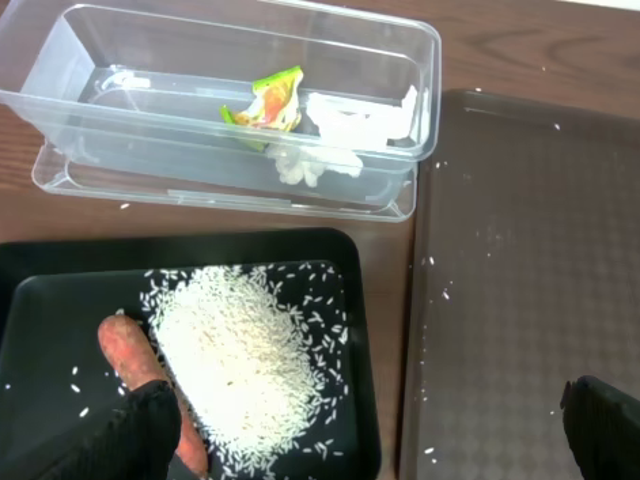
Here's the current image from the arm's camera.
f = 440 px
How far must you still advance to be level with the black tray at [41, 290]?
0.213 meters
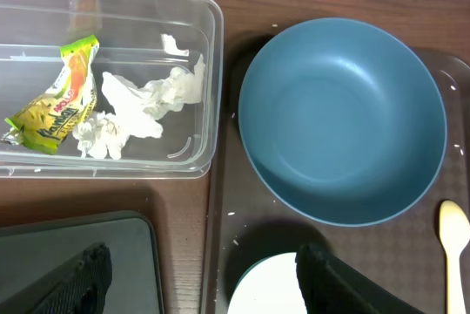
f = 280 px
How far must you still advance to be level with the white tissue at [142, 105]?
0.184 meters
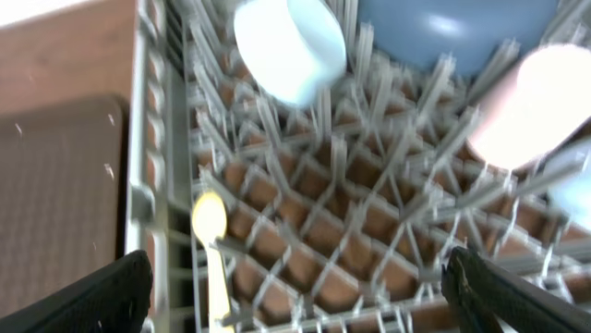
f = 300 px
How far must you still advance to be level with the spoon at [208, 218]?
0.162 meters
